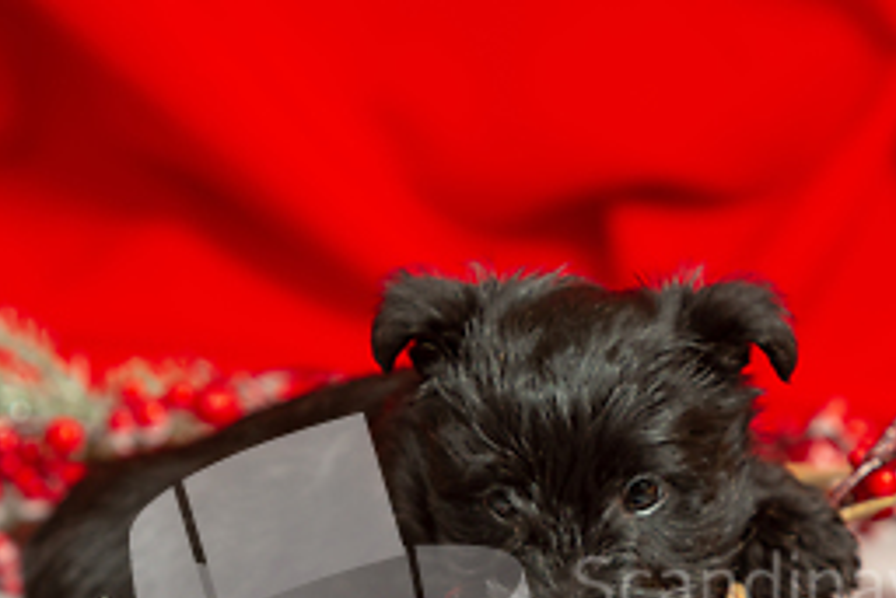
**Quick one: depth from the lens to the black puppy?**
approximately 71.2 cm

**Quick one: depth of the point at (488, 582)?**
approximately 72.2 cm

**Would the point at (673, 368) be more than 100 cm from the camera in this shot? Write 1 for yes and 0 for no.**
0

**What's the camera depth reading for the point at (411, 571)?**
approximately 74.8 cm

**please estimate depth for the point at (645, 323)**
approximately 74.0 cm

